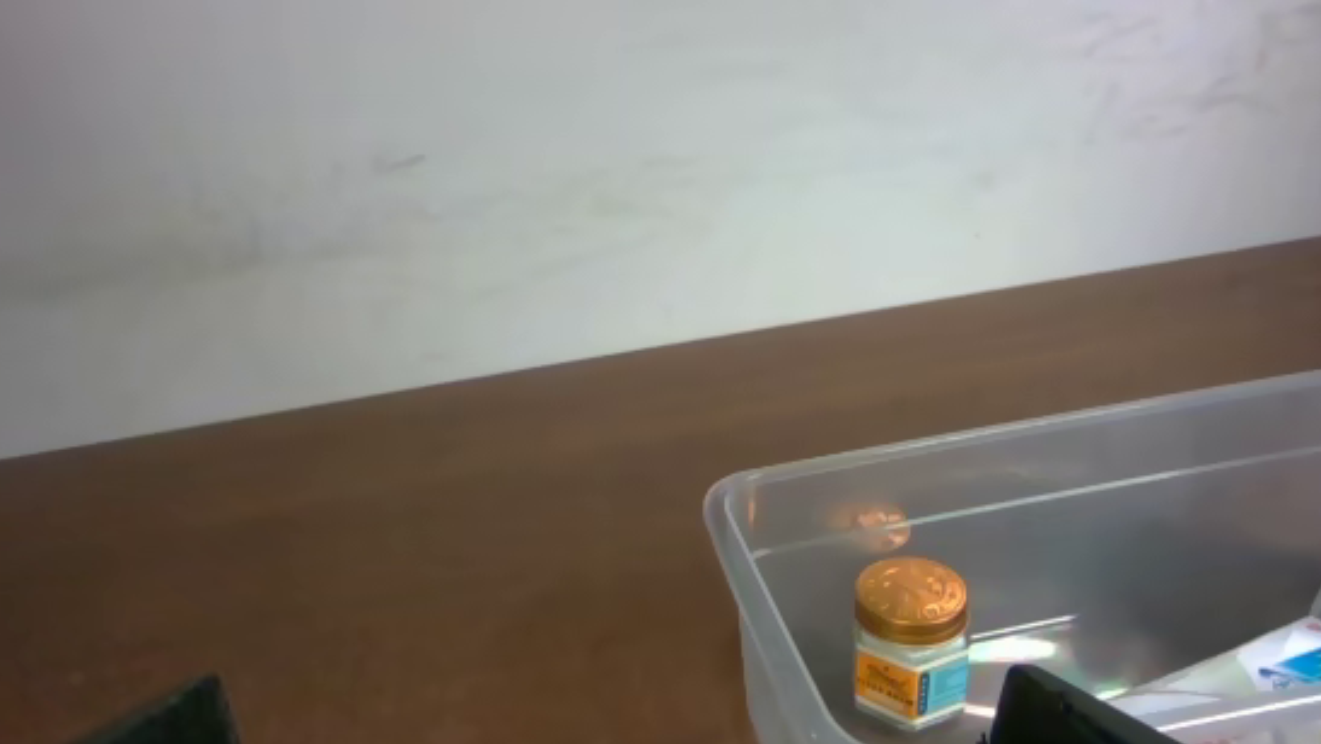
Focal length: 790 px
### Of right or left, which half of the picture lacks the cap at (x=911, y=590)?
left

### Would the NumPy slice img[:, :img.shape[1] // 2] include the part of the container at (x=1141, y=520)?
no

